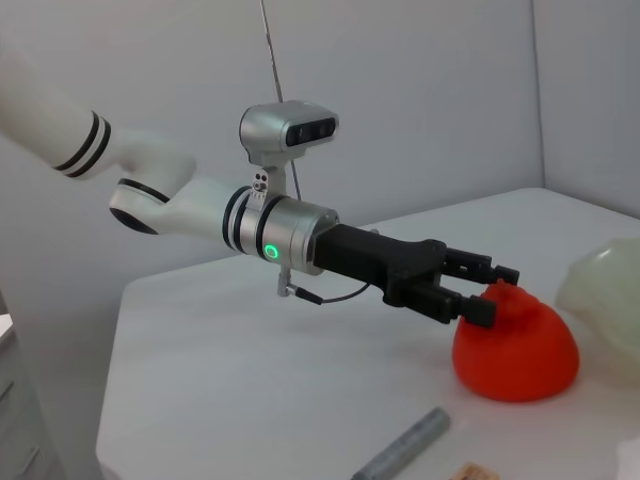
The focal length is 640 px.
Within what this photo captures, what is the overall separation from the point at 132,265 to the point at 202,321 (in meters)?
0.228

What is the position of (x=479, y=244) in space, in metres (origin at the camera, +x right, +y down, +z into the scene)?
(0.188, 0.006, 0.761)

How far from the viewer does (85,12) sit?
2.518 feet

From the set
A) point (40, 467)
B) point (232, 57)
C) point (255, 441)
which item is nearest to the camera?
point (255, 441)

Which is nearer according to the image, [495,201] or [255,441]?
[255,441]

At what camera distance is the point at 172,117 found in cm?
82.6

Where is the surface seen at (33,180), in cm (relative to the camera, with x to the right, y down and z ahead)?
(-35.4, -7.3, 80.6)

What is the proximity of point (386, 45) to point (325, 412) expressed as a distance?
55.1cm

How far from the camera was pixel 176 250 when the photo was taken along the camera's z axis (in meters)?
0.871

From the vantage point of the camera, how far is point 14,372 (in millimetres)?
1140

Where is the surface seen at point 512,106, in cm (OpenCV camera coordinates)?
(27.5, -19.1, 92.7)

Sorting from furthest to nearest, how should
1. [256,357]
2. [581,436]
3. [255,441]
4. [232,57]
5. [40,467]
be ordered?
1. [40,467]
2. [232,57]
3. [256,357]
4. [255,441]
5. [581,436]

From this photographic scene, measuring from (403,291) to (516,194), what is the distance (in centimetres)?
53.1

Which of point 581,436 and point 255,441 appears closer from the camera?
point 581,436

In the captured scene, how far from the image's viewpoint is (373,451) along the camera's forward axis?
1.398 feet

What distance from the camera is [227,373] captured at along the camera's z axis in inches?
22.02

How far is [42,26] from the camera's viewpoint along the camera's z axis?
0.760 meters

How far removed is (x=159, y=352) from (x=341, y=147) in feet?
1.315

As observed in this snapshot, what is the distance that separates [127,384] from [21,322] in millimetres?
352

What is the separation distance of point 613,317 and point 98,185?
0.620m

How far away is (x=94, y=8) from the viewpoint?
0.768 metres

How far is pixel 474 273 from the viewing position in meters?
0.484

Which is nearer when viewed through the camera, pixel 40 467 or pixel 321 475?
pixel 321 475
